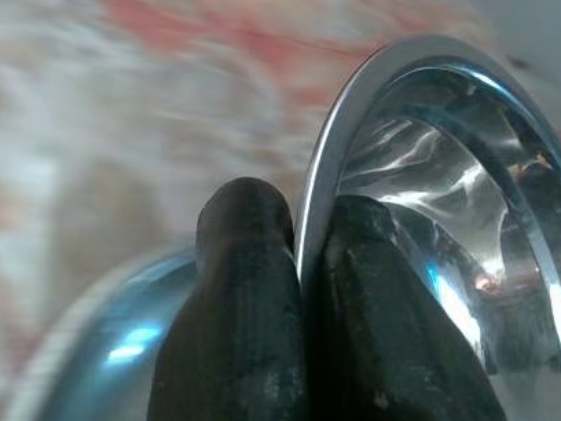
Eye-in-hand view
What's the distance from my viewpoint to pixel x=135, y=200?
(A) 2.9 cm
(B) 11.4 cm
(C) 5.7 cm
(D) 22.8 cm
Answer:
(D)
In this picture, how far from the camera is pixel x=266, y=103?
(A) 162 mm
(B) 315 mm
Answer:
(B)
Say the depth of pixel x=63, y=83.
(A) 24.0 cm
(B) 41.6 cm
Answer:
(A)
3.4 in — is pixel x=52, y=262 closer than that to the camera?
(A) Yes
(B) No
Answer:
(B)
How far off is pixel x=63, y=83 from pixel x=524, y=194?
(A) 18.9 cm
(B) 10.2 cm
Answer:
(A)
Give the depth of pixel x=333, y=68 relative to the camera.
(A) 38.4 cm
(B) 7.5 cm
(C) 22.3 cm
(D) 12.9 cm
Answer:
(A)
